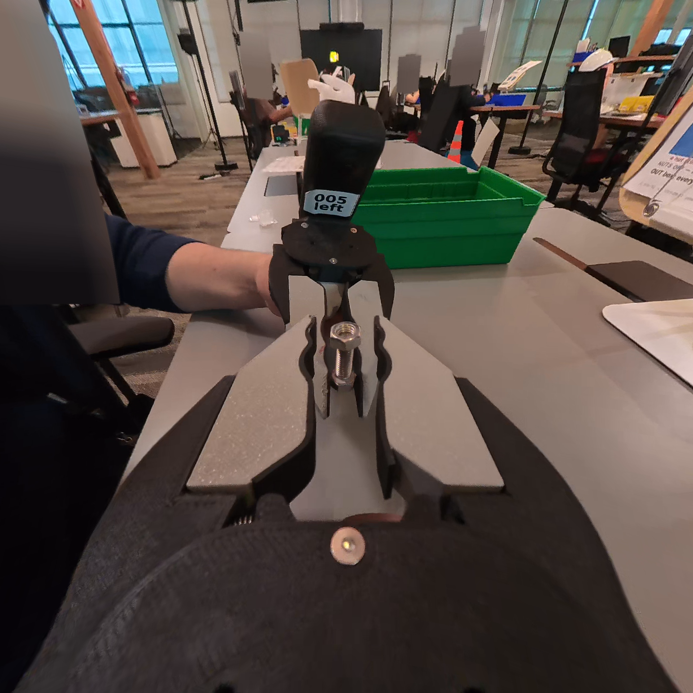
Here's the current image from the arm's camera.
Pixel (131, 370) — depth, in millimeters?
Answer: 1374 millimeters
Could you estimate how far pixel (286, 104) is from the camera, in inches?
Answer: 128.9 inches
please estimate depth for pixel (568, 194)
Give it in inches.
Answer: 123.6 inches
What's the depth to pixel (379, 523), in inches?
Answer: 2.1 inches
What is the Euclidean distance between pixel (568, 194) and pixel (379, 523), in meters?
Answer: 4.245 meters
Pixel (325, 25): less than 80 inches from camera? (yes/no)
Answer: no
